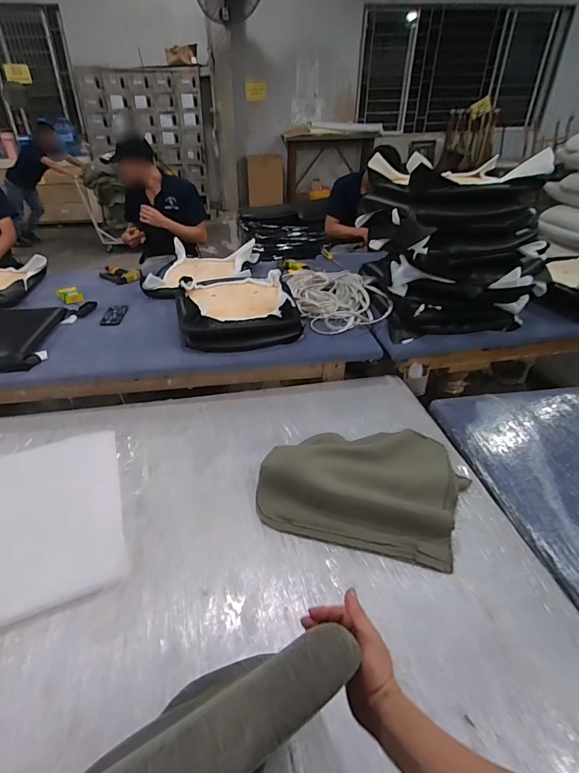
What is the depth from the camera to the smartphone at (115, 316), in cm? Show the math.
Edges: (100, 325), (127, 305)
Real size parallel to the image plane ~ 14.4 cm
Apparent size = sqrt((127 - 100)**2 + (325 - 305)**2) = 34 px
Focal length ~ 410 px
Distance = focal length * real size / apparent size = 410 * 14.4 / 34 = 173.6 cm
